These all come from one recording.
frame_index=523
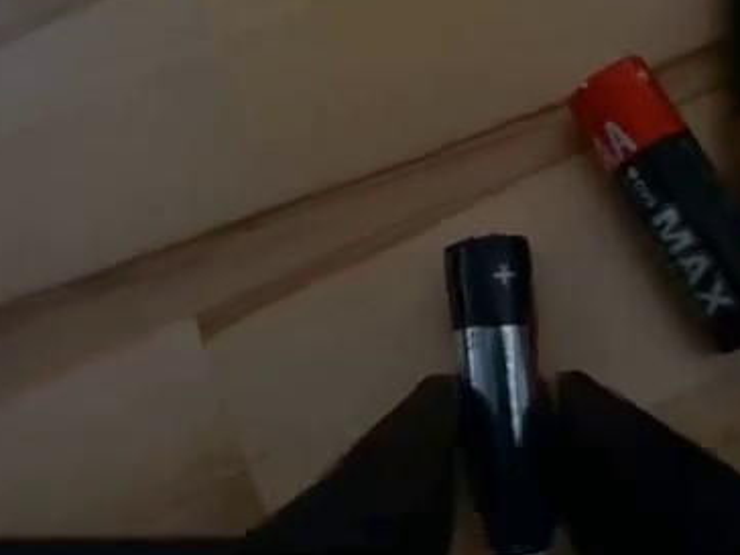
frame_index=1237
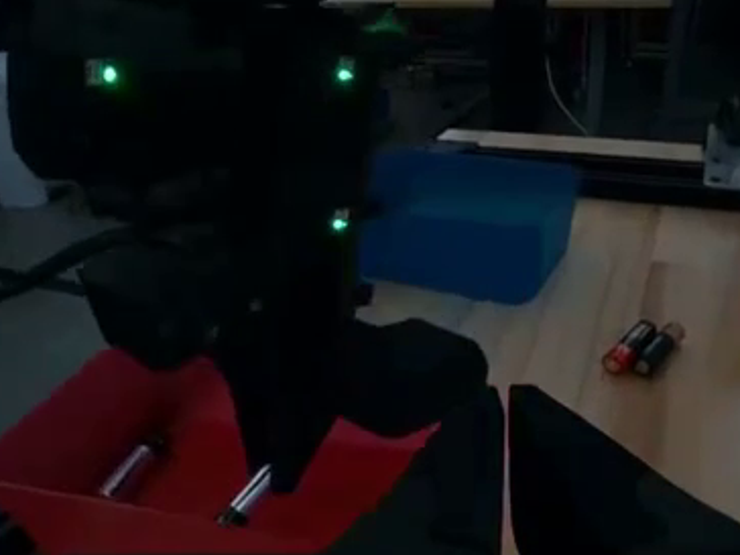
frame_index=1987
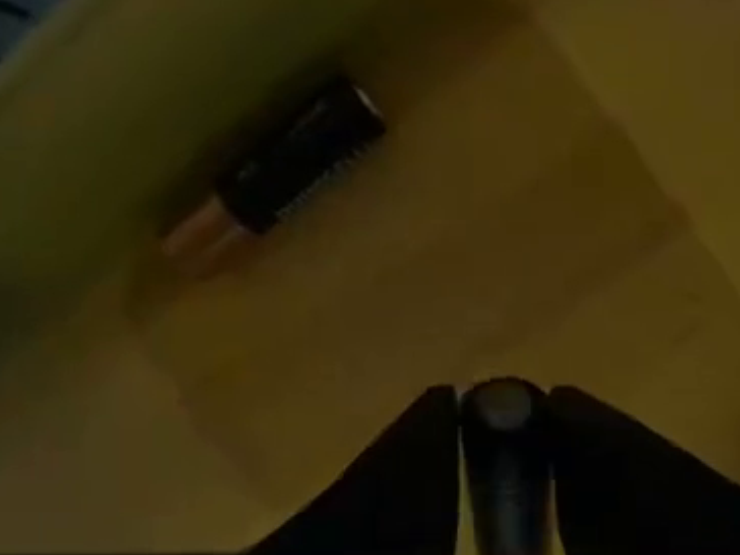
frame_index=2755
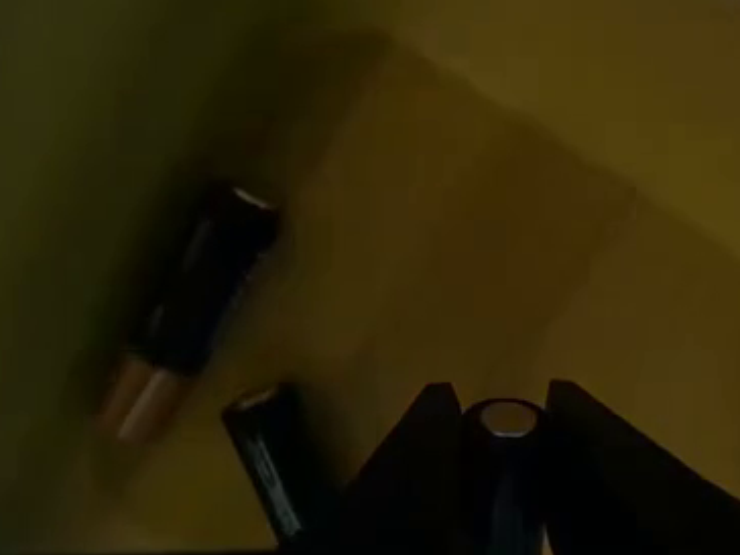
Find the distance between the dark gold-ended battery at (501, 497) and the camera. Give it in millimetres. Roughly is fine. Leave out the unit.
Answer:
88
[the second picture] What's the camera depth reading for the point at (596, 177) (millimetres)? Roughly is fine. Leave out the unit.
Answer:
633
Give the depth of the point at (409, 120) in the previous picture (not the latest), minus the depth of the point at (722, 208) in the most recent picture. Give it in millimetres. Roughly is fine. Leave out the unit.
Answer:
24
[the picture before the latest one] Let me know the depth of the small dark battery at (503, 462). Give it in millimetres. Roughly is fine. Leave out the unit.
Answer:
100
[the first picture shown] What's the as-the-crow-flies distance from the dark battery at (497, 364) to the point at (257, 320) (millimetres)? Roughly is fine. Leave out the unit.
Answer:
45
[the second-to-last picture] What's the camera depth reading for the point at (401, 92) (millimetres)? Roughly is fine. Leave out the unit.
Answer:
133
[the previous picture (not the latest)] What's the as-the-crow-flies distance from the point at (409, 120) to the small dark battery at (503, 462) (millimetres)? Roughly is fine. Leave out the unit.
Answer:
70
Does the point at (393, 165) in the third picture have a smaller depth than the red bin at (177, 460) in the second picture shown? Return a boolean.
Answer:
True
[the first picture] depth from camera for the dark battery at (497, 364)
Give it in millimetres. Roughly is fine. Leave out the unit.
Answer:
93
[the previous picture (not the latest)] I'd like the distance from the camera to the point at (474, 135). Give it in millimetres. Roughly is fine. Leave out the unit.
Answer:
131
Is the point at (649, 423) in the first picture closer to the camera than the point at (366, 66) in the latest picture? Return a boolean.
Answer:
True
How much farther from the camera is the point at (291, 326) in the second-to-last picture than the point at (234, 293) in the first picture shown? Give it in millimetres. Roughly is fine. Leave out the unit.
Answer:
24
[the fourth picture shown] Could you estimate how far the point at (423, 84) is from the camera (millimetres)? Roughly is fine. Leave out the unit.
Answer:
116
